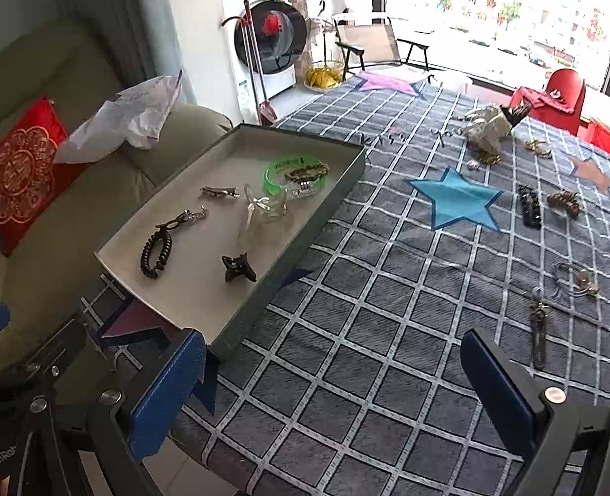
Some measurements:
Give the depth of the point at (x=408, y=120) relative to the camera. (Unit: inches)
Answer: approximately 18.6in
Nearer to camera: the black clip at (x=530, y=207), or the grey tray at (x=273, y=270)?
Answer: the grey tray
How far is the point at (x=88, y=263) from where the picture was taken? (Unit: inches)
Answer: approximately 20.2in
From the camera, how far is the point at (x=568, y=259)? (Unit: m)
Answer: approximately 0.255m
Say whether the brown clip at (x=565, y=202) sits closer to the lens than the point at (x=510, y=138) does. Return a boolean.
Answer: true
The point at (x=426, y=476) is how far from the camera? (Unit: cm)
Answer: approximately 15.8cm
